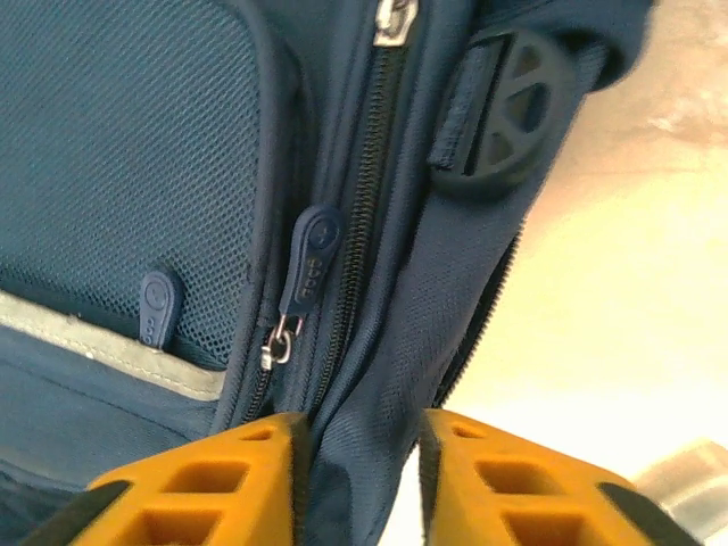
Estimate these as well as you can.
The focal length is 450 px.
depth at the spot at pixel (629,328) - 15 cm.
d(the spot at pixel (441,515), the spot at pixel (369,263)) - 5 cm.
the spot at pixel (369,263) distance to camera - 10 cm.
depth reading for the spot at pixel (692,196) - 13 cm.
